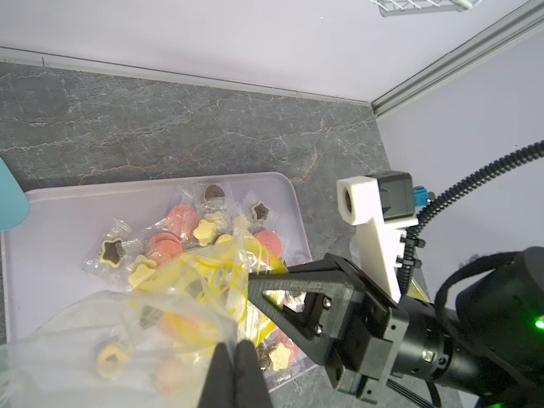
How much deeper does the point at <128, 143> sit in the image than the point at <285, 297>? Answer in mm. Tell me briefly.
=> Estimated 104 millimeters.
Which of the point at <171, 238> and the point at <364, 27> is at the front, depth-wise? Tell me briefly.
=> Looks like the point at <171, 238>.
Please tell me the depth of the point at <515, 91> as seen from the camera. Answer in mm. Answer in a sentence.
=> Its depth is about 569 millimeters.
Please tell me the depth of the point at <179, 211> as seen from the camera. Answer in mm. Tell me briefly.
=> 354 millimeters from the camera.
The point at <179, 211> from the point at <285, 297>, distance? Answer in mm. Answer in a sentence.
=> It's about 179 millimeters.
Guess how far the point at <268, 273> is from the lens. Answer in mm. Answer in a sentence.
=> That's 225 millimeters.
